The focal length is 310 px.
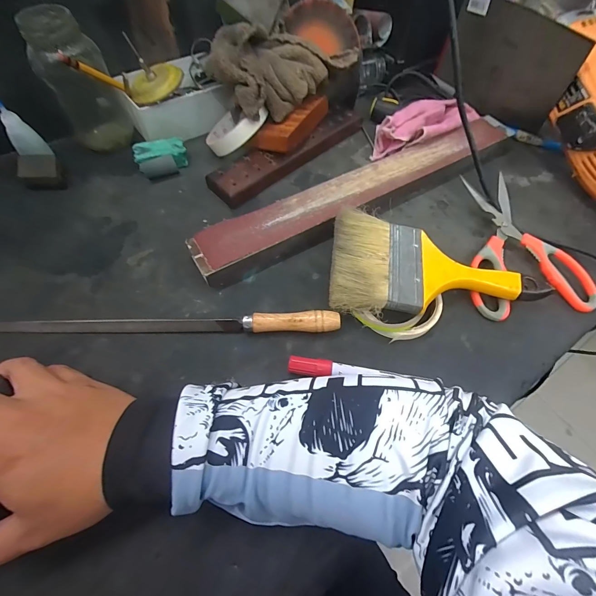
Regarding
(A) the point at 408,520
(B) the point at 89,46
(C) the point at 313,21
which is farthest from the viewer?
(C) the point at 313,21

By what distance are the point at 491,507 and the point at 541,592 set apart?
0.031 m

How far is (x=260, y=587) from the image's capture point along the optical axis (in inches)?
8.30

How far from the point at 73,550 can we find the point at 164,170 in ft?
1.219

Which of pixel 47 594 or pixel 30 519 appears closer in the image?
pixel 30 519

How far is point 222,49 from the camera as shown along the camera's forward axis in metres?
0.362

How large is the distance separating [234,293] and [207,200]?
5.47 inches

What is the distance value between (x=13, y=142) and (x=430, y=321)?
1.756ft

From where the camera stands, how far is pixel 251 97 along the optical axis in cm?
35.3

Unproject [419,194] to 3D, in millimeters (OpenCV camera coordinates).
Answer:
(161, -137, 409)

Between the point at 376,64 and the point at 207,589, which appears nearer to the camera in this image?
the point at 207,589

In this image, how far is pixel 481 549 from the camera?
140mm

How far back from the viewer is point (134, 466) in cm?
19.2

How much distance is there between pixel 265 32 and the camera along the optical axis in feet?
1.266

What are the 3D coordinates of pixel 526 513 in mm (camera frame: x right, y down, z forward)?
(103, 98, 140)

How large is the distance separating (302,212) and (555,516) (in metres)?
0.308

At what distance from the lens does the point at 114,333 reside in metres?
0.288

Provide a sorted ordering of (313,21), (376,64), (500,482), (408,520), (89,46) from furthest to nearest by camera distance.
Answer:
(376,64)
(313,21)
(89,46)
(408,520)
(500,482)

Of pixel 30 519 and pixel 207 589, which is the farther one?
pixel 207 589

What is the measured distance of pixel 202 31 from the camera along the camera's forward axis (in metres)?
0.435

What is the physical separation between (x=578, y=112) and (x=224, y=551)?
1.938 feet

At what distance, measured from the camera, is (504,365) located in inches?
11.76

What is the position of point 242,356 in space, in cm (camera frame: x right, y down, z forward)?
(-5.2, 5.5, 29.0)
